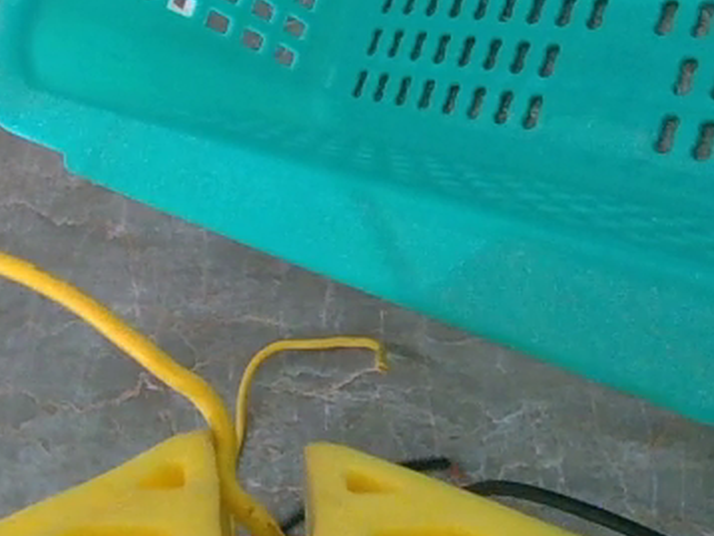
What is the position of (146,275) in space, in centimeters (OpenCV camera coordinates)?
(-8.4, 0.3, 30.4)

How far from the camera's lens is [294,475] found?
24.7cm

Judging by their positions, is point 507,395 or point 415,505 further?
point 507,395

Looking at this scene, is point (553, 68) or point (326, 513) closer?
point (326, 513)

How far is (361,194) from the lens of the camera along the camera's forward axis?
0.392 feet

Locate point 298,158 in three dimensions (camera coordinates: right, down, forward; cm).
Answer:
(-1.0, -1.9, 13.5)

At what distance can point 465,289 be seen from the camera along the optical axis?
10.7 cm

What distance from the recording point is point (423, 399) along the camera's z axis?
22.7cm

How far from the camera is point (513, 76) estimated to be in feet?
0.734

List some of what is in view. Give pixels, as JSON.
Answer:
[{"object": "yellow cable", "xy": [28, 281]}]

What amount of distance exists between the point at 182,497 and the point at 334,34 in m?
0.210

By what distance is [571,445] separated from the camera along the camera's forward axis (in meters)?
0.203

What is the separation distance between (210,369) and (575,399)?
127mm

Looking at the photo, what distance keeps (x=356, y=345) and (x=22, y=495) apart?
175 mm

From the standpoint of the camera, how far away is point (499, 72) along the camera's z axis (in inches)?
8.92

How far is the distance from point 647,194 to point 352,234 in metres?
0.107

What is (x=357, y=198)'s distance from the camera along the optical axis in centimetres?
12.0

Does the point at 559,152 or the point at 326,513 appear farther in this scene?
the point at 559,152
